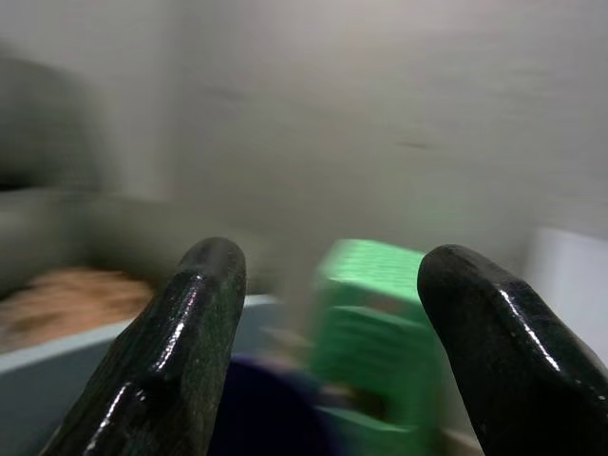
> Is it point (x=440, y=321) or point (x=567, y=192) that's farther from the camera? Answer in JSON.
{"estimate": "point (x=567, y=192)"}
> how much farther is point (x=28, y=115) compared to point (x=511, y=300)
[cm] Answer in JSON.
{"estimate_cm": 79.5}
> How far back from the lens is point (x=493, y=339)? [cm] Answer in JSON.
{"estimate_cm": 6.9}
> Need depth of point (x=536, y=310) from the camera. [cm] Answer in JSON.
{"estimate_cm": 6.7}
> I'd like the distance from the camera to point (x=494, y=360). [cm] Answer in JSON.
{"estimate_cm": 6.9}
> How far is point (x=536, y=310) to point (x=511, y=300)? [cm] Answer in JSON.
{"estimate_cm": 0.4}
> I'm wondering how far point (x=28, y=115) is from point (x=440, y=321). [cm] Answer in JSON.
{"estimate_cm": 104.6}
